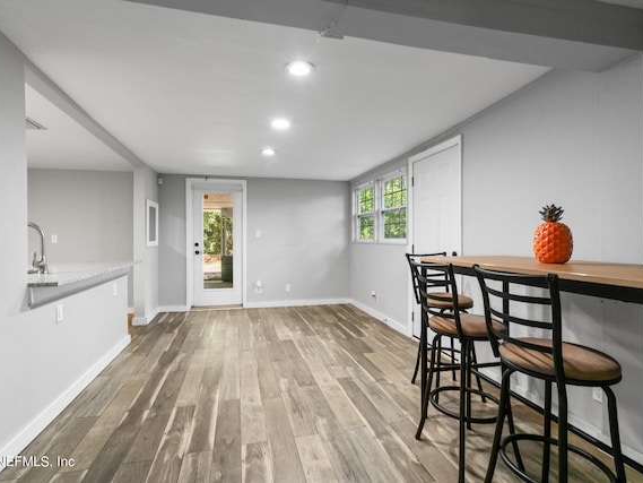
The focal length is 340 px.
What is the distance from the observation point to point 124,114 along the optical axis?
9.05 ft

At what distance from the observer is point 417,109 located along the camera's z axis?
109 inches

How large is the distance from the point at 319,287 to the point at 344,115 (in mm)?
3608

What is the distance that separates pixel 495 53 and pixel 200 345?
3.58 meters

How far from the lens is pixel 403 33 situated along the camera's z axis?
151cm

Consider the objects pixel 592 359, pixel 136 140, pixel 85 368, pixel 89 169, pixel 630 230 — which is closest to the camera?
pixel 592 359

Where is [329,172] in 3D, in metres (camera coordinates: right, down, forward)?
(0.12, -1.09, 5.31)

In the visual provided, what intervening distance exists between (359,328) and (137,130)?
132 inches

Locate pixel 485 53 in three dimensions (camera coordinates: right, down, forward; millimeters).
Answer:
(812, -933, 1697)

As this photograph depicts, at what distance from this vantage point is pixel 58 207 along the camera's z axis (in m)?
4.79

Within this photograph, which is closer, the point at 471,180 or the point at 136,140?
the point at 471,180

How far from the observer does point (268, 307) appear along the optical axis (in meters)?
5.67

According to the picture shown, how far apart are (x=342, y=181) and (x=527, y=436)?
4.97 meters

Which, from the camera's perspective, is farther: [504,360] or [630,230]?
[630,230]

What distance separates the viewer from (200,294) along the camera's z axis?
554cm

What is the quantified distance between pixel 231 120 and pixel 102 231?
3.28m

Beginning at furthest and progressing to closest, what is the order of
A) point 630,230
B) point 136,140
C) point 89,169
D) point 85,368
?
point 89,169, point 136,140, point 85,368, point 630,230

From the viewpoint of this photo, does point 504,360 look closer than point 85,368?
Yes

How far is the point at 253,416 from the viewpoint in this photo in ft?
7.10

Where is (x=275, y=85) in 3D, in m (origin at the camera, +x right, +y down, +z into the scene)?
(-0.32, -1.06, 2.29)

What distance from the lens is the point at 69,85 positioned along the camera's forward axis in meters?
2.21

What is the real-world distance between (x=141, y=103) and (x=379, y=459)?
9.42ft

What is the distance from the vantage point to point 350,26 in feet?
4.72
